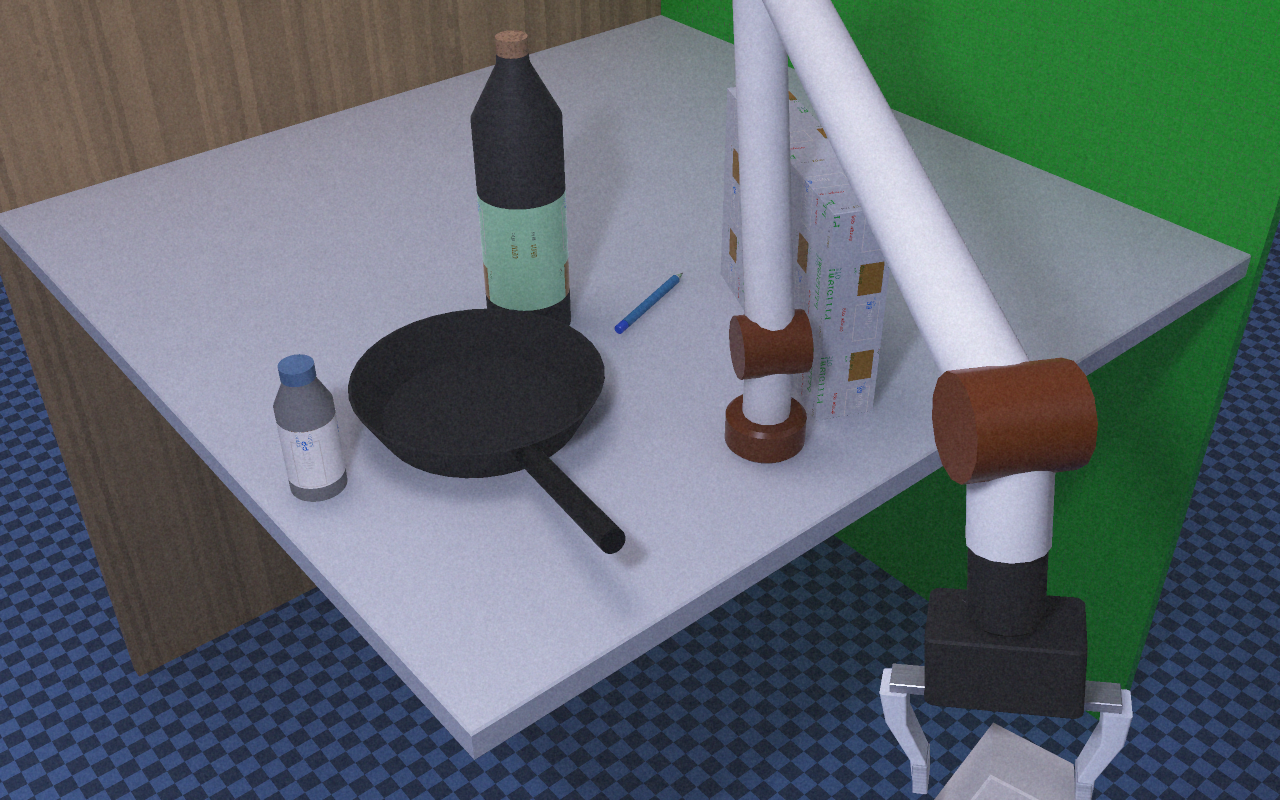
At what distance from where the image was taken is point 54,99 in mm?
1571

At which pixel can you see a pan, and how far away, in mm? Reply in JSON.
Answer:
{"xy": [486, 400], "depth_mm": 1264}

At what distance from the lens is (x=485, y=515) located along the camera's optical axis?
113.3cm

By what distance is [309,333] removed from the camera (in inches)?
53.90

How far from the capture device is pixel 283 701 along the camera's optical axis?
6.614ft

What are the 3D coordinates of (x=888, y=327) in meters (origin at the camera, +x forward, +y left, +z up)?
(1.372, -0.261, 0.076)

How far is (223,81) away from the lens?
5.576ft

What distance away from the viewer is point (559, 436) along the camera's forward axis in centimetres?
116.4

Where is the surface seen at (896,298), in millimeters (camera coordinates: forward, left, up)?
(1419, -279, 110)

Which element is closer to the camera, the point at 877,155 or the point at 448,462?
the point at 877,155

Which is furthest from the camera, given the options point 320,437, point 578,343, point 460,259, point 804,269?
point 460,259

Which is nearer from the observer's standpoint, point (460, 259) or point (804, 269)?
point (804, 269)

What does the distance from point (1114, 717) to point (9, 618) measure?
197.0 centimetres

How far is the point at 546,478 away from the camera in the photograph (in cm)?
109.2

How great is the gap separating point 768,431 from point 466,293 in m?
0.428

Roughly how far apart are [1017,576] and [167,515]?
1.573 meters

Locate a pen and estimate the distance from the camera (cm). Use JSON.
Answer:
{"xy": [647, 303], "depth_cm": 139.6}

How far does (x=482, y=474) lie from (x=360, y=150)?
28.51 inches

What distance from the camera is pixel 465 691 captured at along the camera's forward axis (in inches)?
38.27
